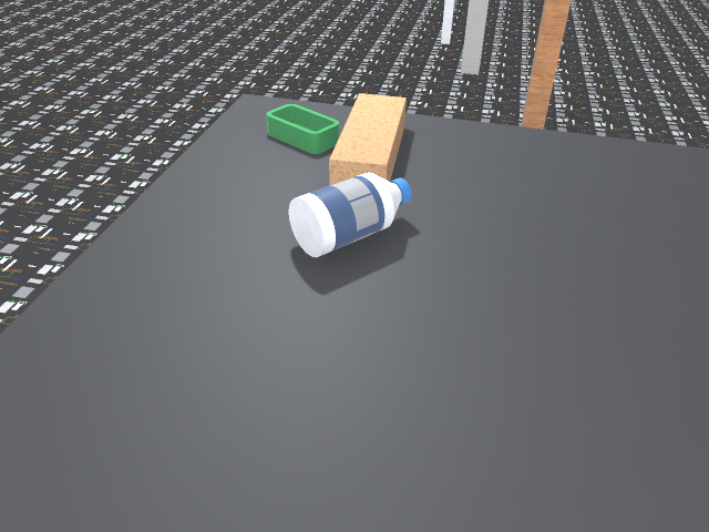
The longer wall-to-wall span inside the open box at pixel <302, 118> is 8.9 cm.
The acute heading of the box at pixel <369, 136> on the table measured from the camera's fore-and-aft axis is 10°.
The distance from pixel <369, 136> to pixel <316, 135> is 8.6 cm.
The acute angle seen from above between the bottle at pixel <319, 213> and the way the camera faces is 53°.
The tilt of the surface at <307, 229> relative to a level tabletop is 90°.
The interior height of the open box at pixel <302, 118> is 2.4 cm.
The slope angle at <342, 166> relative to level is 88°.
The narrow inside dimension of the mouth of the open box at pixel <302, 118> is 4.4 cm.
